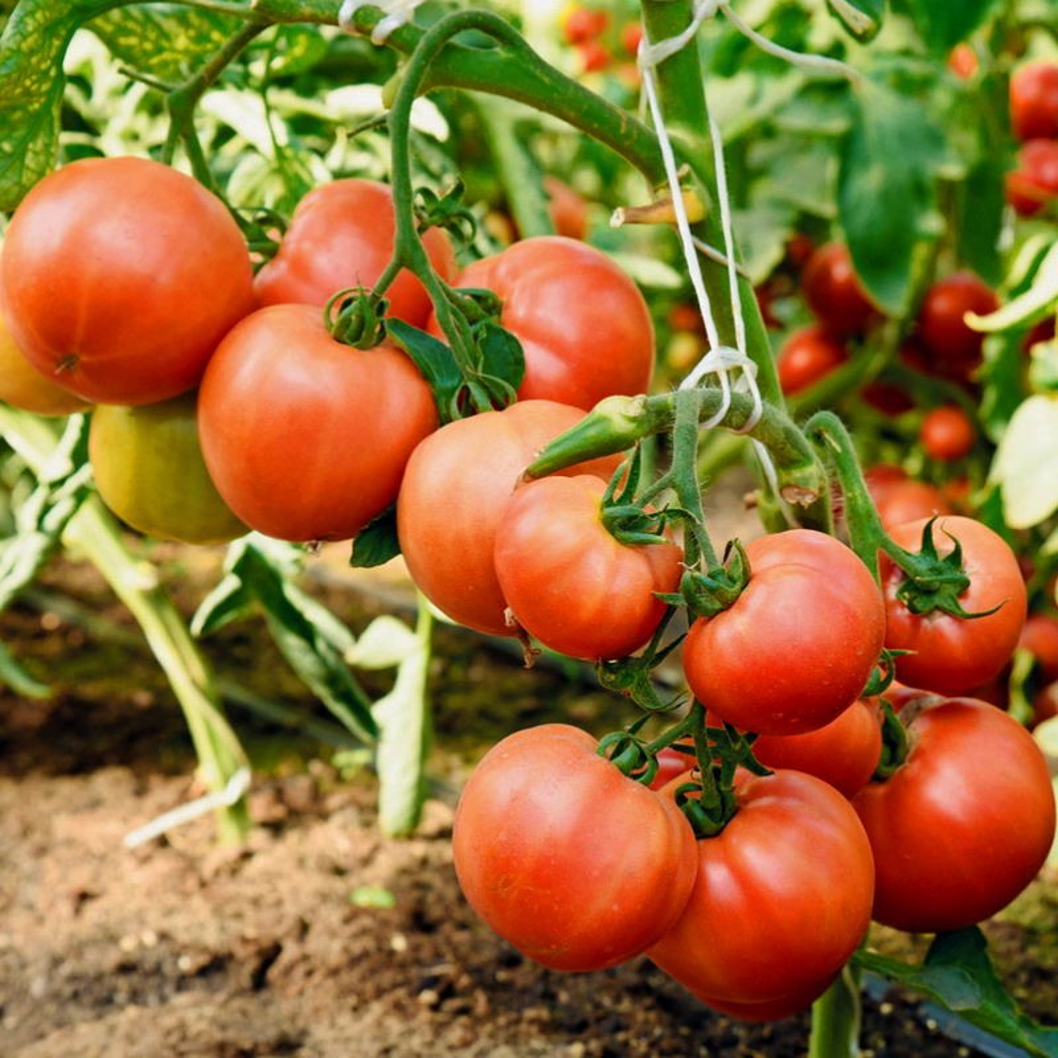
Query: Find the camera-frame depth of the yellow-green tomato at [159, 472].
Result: Approximately 67 cm
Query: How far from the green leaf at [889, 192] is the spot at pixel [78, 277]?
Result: Approximately 50 cm
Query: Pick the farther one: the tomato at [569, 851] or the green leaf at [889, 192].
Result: The green leaf
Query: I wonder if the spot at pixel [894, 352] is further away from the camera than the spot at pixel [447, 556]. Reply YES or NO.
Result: YES
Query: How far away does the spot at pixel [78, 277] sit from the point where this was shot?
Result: Approximately 62 cm
